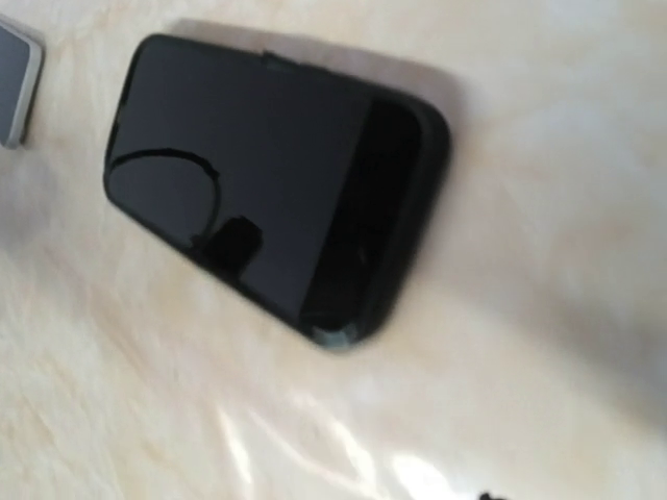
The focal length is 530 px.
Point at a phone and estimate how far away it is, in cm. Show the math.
Pixel: (288, 174)
Edges: (228, 283), (304, 65)
Apparent size = sqrt((304 - 228)^2 + (283 - 65)^2) = 231 px
Physical size ≈ 7.4 cm
Distance = focal length * physical size / apparent size = 530 * 7.4 / 231 = 17.0 cm
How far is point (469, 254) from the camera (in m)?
0.14
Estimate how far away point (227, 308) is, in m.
0.19
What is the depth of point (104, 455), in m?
0.25
